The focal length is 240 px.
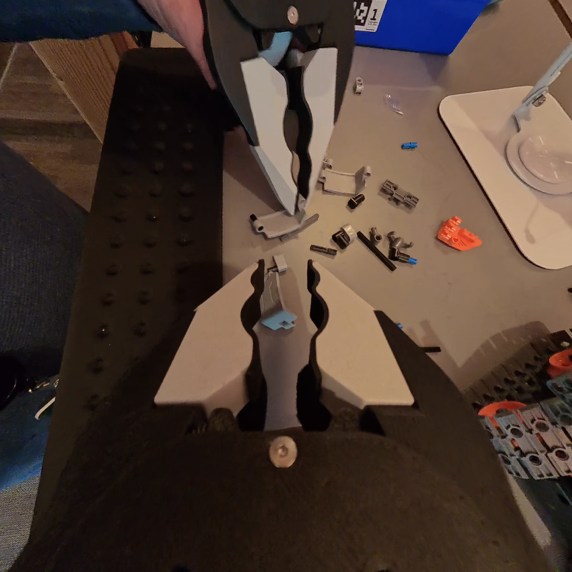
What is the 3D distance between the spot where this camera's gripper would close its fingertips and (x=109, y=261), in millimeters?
127

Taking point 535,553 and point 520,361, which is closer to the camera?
point 535,553

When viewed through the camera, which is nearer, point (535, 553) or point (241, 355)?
point (535, 553)

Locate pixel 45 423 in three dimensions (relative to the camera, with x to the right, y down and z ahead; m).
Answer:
(-0.194, 0.111, 0.194)

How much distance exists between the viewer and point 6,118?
1462mm

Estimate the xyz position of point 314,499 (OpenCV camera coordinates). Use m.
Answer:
(0.005, 0.038, 0.043)

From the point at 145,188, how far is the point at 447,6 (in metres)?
0.38

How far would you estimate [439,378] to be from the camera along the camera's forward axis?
6.9cm

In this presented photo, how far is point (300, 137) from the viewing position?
179 mm

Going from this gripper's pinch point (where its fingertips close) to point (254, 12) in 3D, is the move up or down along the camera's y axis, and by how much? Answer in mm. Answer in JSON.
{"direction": "up", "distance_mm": 119}

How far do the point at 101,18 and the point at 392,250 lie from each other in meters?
0.29

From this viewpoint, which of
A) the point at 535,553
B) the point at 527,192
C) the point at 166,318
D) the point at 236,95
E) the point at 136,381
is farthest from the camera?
the point at 527,192

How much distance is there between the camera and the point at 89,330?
6.16 inches

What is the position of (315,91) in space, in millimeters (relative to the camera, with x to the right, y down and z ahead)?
(19, -125, 154)

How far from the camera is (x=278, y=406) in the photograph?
0.569 ft

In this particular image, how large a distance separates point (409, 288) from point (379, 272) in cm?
2.9

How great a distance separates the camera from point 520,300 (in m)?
0.22

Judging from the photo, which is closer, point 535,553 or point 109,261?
point 535,553

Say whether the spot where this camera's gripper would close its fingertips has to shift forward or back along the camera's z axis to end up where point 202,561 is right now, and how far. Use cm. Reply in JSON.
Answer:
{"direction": "back", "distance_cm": 11.6}

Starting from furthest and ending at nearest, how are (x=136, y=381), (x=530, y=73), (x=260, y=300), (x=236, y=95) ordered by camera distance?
(x=530, y=73)
(x=260, y=300)
(x=236, y=95)
(x=136, y=381)

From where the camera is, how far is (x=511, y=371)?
193mm

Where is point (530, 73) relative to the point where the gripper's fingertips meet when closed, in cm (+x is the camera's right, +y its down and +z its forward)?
(32.3, -26.7, 16.6)

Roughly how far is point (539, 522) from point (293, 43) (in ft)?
1.20

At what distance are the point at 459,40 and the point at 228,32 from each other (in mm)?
346

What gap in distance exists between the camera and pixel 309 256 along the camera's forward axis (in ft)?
0.69

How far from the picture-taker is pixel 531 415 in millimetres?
140

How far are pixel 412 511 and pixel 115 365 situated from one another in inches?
6.71
